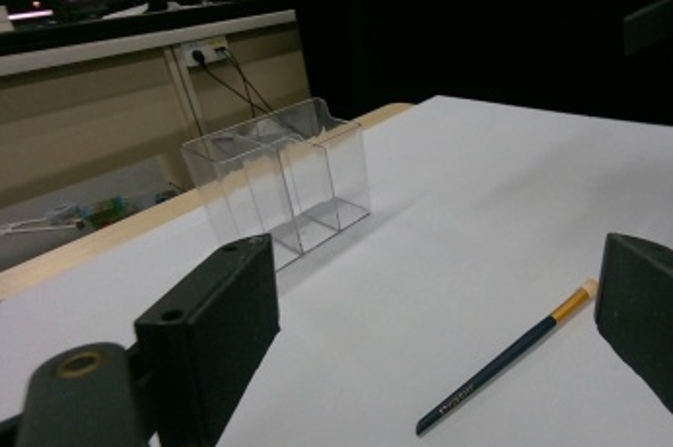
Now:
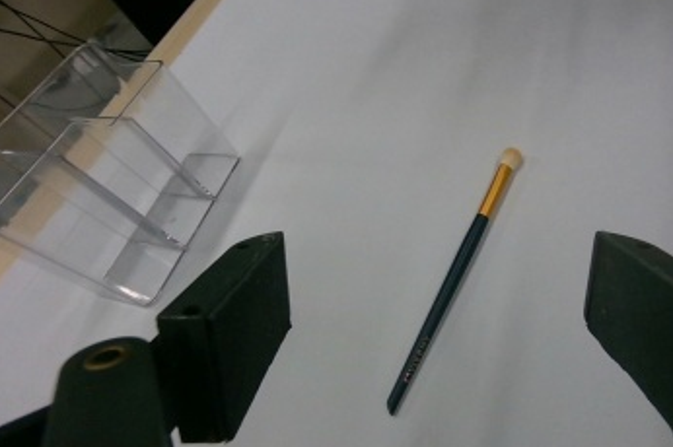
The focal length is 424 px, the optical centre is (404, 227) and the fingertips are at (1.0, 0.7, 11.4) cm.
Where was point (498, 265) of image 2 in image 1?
[554, 360]
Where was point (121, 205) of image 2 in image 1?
[287, 203]
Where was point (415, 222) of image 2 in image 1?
[493, 304]
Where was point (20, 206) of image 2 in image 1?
[223, 175]
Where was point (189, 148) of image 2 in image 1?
[338, 191]
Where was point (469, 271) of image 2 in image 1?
[527, 355]
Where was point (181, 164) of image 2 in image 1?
[333, 197]
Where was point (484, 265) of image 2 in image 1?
[542, 356]
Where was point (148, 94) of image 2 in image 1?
[337, 143]
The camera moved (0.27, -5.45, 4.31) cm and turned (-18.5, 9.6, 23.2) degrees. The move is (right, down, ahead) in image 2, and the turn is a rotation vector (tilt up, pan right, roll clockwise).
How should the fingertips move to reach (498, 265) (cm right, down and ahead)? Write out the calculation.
In image 1: (554, 360)
Lens distortion: small
Without the rotation = (554, 360) rotated by (18.5, -9.6, -23.2) degrees = (487, 169)
Disparity in y = 169 − 265 = -96 px
Pixels from centre = 169 − 227 = -58 px
Depth = (focal length × move down − pixels from centre × move ahead) / disparity = (424 × (-5.45) − (-58) × 4.31) / (-96) = (-2310.8 − (-249.98)) / (-96) = -2060.82 / (-96) = 21.5 cm
Right of the camera = (x − centre x) × depth / focal length = (498 − 404) × 21.5 / 424 = 4.8 cm
Down from the camera = (y − centre y) × depth / focal length = (265 − 227) × 21.5 / 424 = 1.9 cm
From the fingertips = (right, down, depth) − fingertips = (4.8, 1.9, 21.5) − (1.0, 0.7, 11.4) = (3.8, 1.2, 10.1) cm
Between the fingers? no
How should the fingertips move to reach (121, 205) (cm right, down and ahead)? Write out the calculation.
In image 1: (287, 203)
Lens distortion: small
Without the rotation = (287, 203) rotated by (18.5, -9.6, -23.2) degrees = (169, 127)
Disparity in y = 127 − 205 = -78 px
Pixels from centre = 127 − 227 = -100 px
Depth = (focal length × move down − pixels from centre × move ahead) / disparity = (424 × (-5.45) − (-100) × 4.31) / (-78) = (-2310.8 − (-431)) / (-78) = -1879.8 / (-78) = 24.1 cm
Right of the camera ≈ -16.3 cm
Down from the camera ≈ -1.3 cm
From the fingertips = (right, down, depth) − fingertips = (-16.3, -1.3, 24.1) − (1.0, 0.7, 11.4) = (-17.3, -2.0, 12.7) cm
Between the fingers? no
